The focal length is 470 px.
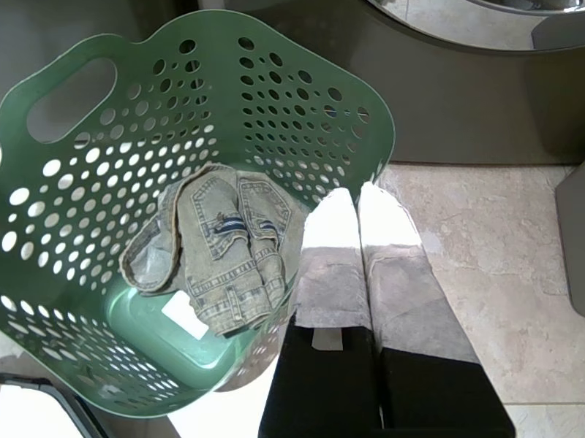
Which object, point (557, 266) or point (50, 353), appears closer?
point (50, 353)

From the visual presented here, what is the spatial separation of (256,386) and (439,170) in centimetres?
44.9

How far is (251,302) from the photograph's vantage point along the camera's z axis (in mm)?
603

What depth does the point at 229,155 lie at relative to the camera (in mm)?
723

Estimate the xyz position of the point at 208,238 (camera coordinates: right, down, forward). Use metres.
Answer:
(-0.108, 0.027, 0.630)

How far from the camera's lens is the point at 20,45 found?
57.5 centimetres

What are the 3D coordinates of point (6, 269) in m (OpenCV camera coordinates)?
(-0.276, 0.050, 0.474)

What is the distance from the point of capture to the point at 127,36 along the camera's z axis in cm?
56.4

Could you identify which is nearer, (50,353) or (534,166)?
(50,353)

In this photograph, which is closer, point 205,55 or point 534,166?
point 205,55

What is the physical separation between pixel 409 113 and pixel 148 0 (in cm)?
35.3

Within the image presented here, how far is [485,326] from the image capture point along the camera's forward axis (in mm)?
695

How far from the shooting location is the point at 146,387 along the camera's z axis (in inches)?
19.86

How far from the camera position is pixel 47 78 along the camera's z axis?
0.414 metres

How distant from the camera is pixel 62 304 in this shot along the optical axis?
567 mm

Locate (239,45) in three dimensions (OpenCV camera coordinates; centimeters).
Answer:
(-5.6, -19.1, 52.7)

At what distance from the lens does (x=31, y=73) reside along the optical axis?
2.024 feet

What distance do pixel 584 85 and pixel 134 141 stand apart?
55.2 cm

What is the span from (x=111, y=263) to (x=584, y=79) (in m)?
0.653

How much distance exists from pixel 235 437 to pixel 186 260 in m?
0.252

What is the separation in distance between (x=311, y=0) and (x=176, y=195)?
1.010ft
